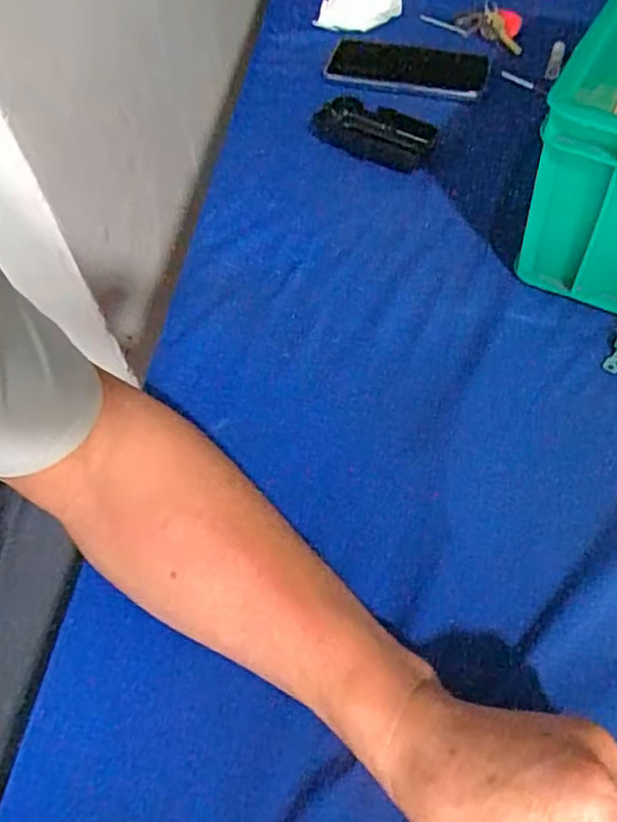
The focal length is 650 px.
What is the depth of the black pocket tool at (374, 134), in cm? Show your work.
Edges: (313, 115), (432, 152)
Real size parallel to the image plane ≈ 11.6 cm
Size in pixels = √((432 − 313)² + (152 − 115)²) = 125 px
Depth = focal length × real size ÷ size in pixels = 650 × 11.6 ÷ 125 = 60.3 cm
